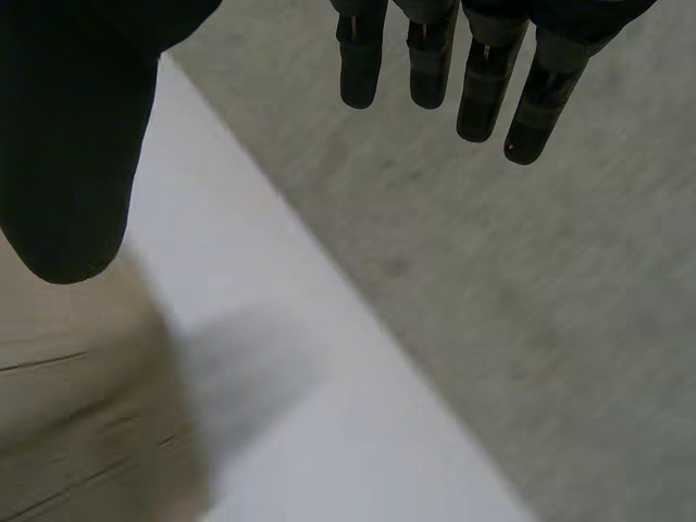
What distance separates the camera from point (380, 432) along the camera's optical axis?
472mm

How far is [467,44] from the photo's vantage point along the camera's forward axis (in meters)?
0.519

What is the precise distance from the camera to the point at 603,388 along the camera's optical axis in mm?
502

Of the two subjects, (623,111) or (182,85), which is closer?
(623,111)

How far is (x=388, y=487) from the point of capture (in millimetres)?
437

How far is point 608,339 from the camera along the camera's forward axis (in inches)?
19.47

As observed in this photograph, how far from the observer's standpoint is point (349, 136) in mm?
589

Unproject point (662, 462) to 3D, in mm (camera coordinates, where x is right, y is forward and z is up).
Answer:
(365, 487, -236)

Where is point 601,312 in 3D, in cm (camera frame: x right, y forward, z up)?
(30.0, 49.5, -6.4)

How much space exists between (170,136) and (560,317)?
1.755ft

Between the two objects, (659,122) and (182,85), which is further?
(182,85)

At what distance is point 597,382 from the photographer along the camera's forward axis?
0.504m

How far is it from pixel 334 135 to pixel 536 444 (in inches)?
19.07

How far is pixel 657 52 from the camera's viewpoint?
17.70 inches

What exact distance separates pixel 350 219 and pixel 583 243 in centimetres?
29.1

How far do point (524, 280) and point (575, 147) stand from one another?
164mm

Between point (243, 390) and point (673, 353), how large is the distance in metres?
0.466

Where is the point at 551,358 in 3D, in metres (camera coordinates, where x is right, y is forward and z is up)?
(0.254, 0.520, -0.123)

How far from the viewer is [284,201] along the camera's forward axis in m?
0.626

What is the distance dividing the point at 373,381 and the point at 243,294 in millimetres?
187
